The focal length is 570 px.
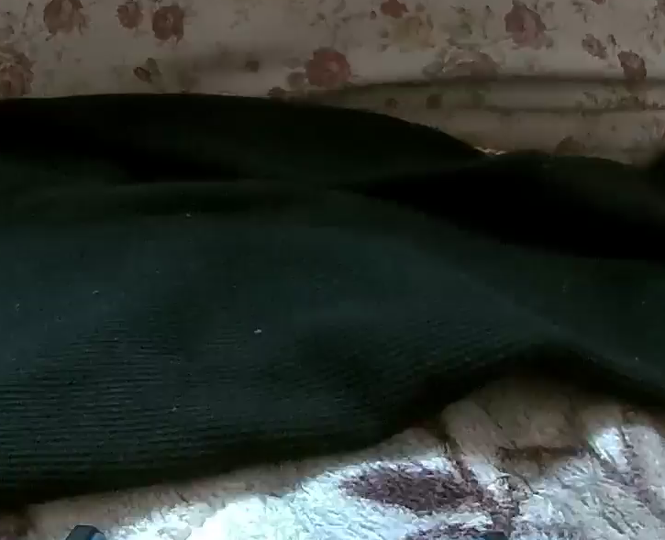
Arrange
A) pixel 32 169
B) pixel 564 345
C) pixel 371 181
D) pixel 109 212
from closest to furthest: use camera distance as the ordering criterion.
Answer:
pixel 564 345
pixel 109 212
pixel 371 181
pixel 32 169

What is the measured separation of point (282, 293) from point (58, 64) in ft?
0.78

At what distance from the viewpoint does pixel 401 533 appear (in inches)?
4.29

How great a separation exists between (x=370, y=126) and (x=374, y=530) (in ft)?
0.67

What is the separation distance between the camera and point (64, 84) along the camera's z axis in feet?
0.96

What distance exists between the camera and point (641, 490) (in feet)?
0.35

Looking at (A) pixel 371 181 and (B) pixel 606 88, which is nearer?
(A) pixel 371 181

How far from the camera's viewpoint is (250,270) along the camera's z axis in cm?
16.2

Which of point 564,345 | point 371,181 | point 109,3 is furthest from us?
point 109,3

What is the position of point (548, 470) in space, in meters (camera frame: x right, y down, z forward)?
(0.051, 0.044, 0.118)

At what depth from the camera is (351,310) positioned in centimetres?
14.4

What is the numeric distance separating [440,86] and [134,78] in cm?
16.6

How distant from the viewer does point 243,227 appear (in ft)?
0.60

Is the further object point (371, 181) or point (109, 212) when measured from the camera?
point (371, 181)

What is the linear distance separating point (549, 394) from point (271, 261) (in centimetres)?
8.7

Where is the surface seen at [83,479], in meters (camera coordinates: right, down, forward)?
(-0.054, 0.044, 0.108)

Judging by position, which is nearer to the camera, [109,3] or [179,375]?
[179,375]

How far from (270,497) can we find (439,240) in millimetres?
106

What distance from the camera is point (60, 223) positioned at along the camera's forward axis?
18.8cm

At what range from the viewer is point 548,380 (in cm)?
13.8

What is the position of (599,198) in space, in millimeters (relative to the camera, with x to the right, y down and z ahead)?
(107, -33, 210)

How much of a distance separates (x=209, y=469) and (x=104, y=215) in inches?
4.47

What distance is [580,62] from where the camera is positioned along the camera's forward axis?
290 mm
